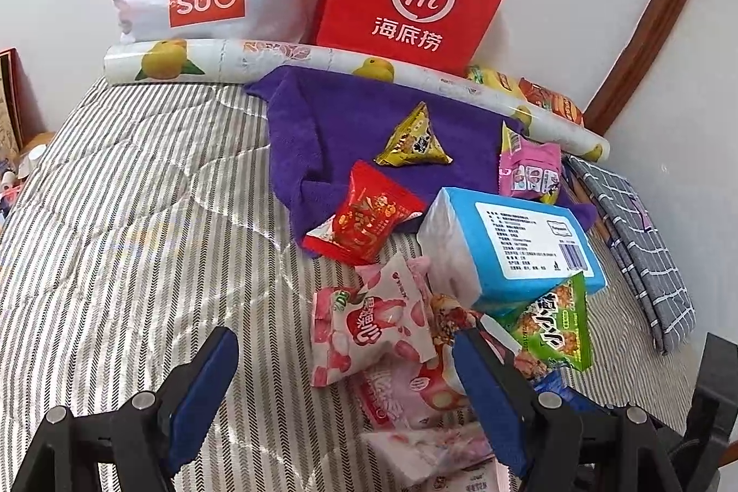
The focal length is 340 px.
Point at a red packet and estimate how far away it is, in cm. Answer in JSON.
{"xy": [363, 220], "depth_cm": 21.2}
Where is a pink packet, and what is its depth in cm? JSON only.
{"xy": [528, 169], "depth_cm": 32.8}
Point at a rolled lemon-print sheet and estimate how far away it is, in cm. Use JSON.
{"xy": [297, 55], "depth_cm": 33.2}
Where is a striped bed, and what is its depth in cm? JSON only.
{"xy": [106, 274], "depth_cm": 18.3}
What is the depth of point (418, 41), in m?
0.39
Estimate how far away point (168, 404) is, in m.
0.07
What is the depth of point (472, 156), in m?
0.38
